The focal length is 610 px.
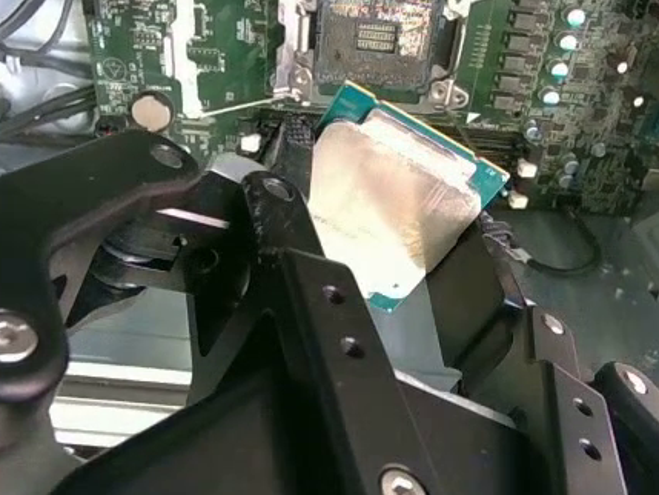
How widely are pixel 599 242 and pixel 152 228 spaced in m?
0.286

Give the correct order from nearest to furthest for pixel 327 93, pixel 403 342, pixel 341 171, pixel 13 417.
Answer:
pixel 13 417 < pixel 341 171 < pixel 403 342 < pixel 327 93

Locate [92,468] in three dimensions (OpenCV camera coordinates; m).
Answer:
(-0.023, 0.022, 0.060)

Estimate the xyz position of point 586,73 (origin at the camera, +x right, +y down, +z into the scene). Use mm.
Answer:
(129, -88, 301)

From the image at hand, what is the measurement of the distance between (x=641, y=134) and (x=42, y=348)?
1.087ft

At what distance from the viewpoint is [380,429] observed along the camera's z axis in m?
0.068

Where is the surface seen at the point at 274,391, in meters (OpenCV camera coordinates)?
(-0.007, 0.018, 0.076)

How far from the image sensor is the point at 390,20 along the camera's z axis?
28.8 cm

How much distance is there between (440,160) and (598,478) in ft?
0.251

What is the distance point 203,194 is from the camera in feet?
0.361

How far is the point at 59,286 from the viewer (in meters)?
0.086

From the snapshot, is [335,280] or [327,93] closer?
[335,280]

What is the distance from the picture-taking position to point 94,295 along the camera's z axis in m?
0.099

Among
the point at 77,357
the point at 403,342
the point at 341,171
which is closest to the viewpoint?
the point at 341,171

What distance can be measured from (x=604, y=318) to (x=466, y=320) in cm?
18.2

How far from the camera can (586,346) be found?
0.271 meters

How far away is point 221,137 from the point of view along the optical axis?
13.07 inches

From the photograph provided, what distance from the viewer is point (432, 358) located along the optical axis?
10.13 inches

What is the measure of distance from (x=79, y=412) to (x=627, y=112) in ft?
0.969

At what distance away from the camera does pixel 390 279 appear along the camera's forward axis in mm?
157

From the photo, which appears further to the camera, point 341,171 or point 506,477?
point 341,171
